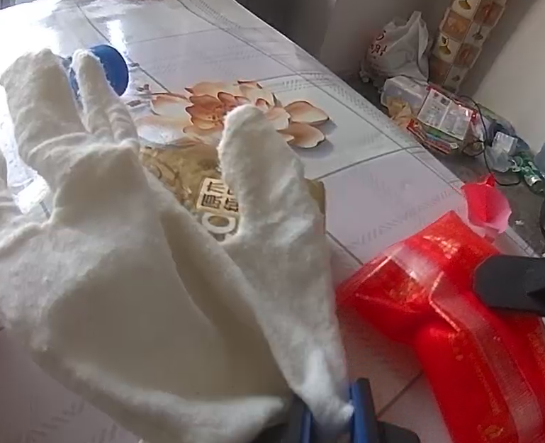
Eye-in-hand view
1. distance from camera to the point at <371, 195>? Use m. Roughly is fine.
0.21 m
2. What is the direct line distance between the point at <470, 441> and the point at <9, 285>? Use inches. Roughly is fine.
6 in
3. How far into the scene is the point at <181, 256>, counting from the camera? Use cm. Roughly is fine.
11 cm
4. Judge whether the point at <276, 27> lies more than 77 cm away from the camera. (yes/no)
yes
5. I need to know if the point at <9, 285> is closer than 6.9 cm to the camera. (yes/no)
no
